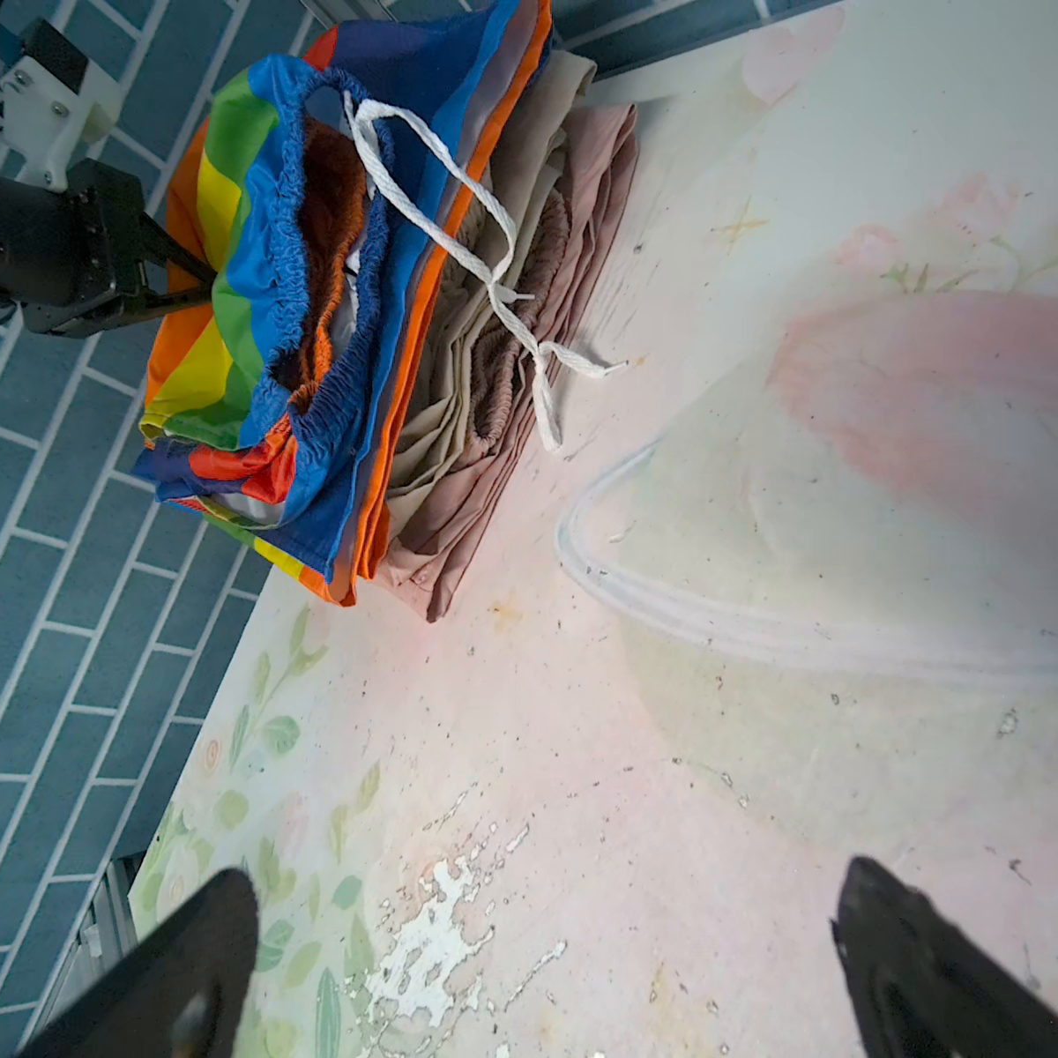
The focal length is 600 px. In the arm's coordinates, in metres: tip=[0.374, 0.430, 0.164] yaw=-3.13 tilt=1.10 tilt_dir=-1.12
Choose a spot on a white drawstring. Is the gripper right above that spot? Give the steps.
White drawstring: pixel (372, 112)
Where the gripper would land: (820, 880)
Gap right in the image: about -0.087 m
Gap up in the image: about 0.291 m
Image right, in the arm's axes = (cos(yaw), sin(yaw)) = (cos(-3.13), sin(-3.13)) = (-1.000, -0.012)
Image up, in the arm's axes = (-sin(yaw), cos(yaw)) = (0.012, -1.000)
Move = gap right * image right + gap up * image up = -0.087 * (-1.000, -0.012) + 0.291 * (0.012, -1.000) = (0.090, -0.290) m
New position = tip + move = (0.374, 0.430) + (0.090, -0.290) = (0.464, 0.140) m
Length of the move = sqrt(0.090^2 + (-0.290)^2) = 0.304 m
Lined up (within 0.02 m)? 0.304 >= 0.02, so no
